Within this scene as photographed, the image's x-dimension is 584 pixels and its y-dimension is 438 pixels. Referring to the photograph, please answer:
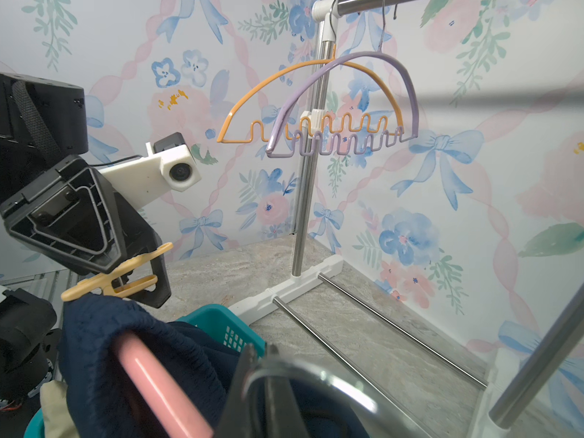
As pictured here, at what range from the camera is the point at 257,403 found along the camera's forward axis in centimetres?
7.2

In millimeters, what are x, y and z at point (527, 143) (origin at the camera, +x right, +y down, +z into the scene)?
(411, -123, 482)

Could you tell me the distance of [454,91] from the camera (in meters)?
0.552

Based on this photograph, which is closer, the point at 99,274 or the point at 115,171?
the point at 99,274

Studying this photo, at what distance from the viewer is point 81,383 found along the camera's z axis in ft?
0.337

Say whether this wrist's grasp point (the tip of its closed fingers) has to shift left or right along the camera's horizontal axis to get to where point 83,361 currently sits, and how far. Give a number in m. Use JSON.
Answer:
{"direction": "left", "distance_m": 0.089}

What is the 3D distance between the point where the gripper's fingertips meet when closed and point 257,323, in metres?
0.467

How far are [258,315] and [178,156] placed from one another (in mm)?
402

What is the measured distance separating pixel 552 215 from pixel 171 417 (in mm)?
623

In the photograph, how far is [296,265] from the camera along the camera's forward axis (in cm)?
59.0

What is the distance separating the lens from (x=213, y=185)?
730 millimetres

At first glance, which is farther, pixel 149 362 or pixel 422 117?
pixel 422 117

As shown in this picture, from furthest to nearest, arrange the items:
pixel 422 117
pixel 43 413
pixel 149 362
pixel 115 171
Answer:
1. pixel 422 117
2. pixel 43 413
3. pixel 115 171
4. pixel 149 362

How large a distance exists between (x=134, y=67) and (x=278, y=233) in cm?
65.7

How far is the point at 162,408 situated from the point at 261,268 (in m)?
0.620

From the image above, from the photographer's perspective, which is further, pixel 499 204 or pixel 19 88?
pixel 499 204

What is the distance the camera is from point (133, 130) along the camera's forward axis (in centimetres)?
54.4

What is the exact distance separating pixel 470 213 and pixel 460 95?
22.8cm

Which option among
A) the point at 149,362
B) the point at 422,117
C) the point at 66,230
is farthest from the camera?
the point at 422,117

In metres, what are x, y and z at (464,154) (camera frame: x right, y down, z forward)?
(0.355, -0.124, 0.554)

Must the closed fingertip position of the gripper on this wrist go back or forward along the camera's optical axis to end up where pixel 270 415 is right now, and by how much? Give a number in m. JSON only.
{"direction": "back", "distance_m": 0.027}

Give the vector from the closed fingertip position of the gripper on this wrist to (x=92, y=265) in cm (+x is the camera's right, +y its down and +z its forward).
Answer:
(-12.0, -2.3, 5.1)

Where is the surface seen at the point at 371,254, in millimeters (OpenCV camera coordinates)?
(229, 99, 760)

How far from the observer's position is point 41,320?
0.322 m

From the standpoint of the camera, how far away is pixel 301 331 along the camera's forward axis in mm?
530

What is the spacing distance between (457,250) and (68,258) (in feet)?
2.215

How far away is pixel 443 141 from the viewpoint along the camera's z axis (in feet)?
1.902
